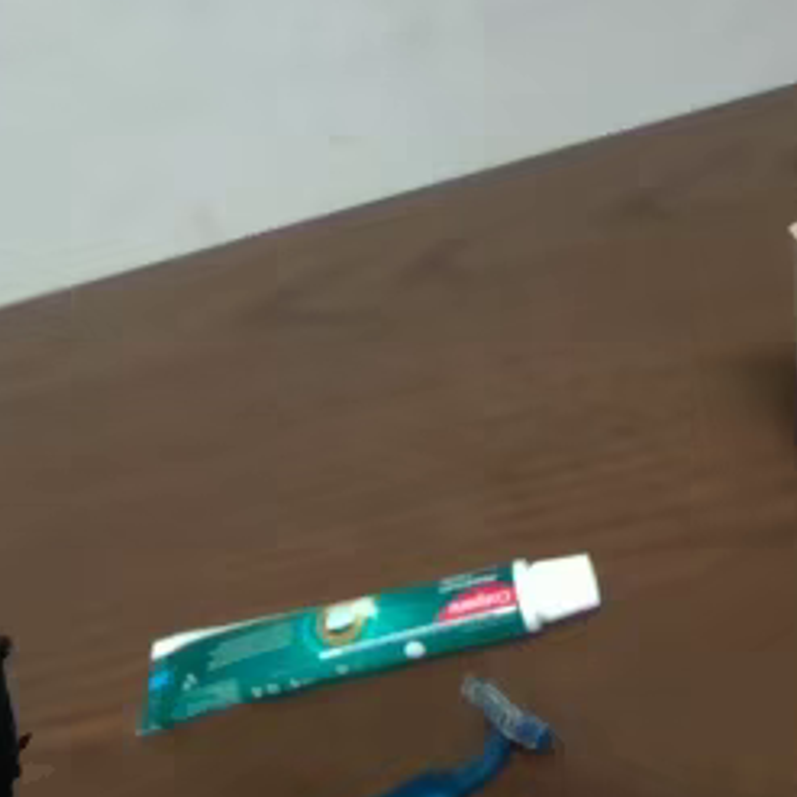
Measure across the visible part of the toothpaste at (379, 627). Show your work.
Physical size ≈ 14.3 cm
Opposite edges: (149, 687), (593, 572)
Size in the image = sqrt((593 - 149)^2 + (687 - 572)^2) = 459 px
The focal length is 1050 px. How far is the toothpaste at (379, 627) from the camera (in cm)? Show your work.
Distance = focal length * physical size / size in the image = 1050 * 14.3 / 459 = 32.7 cm
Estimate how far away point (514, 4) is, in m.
0.582
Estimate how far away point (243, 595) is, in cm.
36.1
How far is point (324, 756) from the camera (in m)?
0.297
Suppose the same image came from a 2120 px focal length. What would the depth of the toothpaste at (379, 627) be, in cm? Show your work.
Distance = focal length * physical size / size in the image = 2120 * 14.3 / 459 = 66.0 cm
